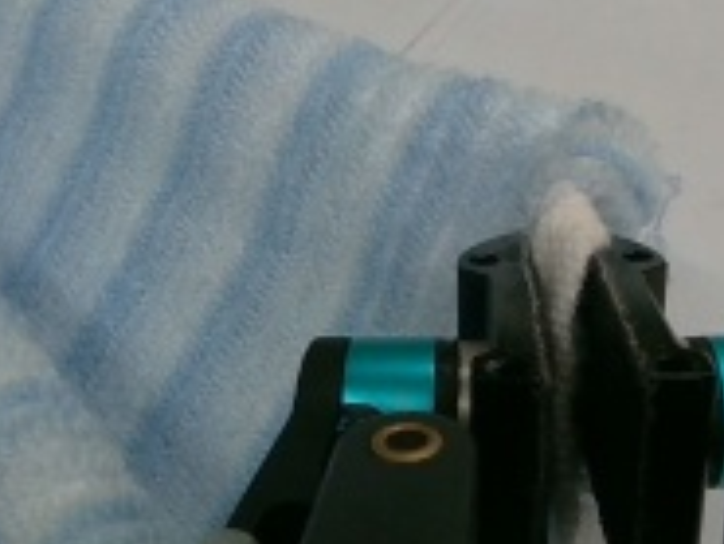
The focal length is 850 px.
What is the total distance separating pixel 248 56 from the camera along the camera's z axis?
145 mm

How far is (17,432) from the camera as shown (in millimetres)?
107

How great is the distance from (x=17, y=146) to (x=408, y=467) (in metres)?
0.128

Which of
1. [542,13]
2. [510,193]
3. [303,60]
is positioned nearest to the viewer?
[510,193]

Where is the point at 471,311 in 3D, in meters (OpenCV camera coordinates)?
(0.012, 0.004, 0.093)

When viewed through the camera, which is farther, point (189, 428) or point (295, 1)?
point (295, 1)

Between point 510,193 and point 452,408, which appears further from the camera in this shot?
point 510,193

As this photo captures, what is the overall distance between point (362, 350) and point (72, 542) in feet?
0.135

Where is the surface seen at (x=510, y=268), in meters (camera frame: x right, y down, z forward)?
(0.016, 0.000, 0.092)

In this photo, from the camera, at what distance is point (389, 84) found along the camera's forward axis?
12.8 cm

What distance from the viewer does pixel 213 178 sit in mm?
141

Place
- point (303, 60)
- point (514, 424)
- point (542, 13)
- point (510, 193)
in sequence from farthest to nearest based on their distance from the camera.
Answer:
point (542, 13), point (303, 60), point (510, 193), point (514, 424)

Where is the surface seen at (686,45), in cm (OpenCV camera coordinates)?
(7.2, -5.0, 18.1)

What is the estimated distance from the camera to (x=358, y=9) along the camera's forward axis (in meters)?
0.200

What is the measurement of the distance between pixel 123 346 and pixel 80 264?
2.2 cm

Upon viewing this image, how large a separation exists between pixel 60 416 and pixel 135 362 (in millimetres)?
20

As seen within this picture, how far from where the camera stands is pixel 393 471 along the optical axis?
64mm

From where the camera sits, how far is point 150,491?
0.111 m

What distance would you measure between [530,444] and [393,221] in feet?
0.172

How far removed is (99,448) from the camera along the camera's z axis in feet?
0.351

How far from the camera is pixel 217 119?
0.144 meters

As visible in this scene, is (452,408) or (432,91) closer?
(452,408)
